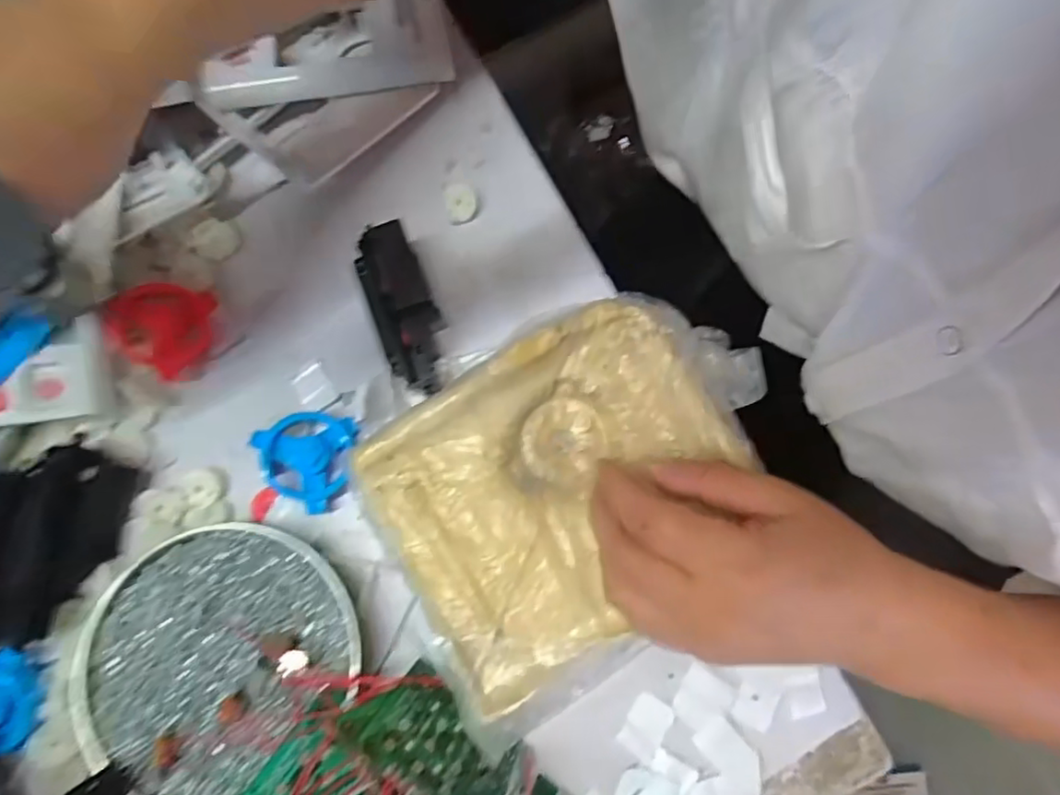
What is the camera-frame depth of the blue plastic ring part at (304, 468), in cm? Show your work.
Opposite edges: (249, 442), (355, 442)
Physical size across the view: about 5.8 cm
Size in pixels = 355 - 249 = 106 px
Focal length: about 630 px
Depth = focal length * physical size / size in pixels = 630 * 5.8 / 106 = 34.5 cm
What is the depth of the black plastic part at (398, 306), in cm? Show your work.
Opposite edges: (375, 225), (433, 393)
Physical size across the view: about 10.0 cm
Size in pixels = sqrt((433 - 375)^2 + (393 - 225)^2) = 178 px
Depth = focal length * physical size / size in pixels = 630 * 10.0 / 178 = 35.4 cm
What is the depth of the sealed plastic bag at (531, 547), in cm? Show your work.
Opposite edges: (405, 577), (731, 355)
Physical size across the view: about 20.1 cm
Size in pixels = sqrt((731 - 405)^2 + (577 - 355)^2) = 394 px
Depth = focal length * physical size / size in pixels = 630 * 20.1 / 394 = 32.1 cm
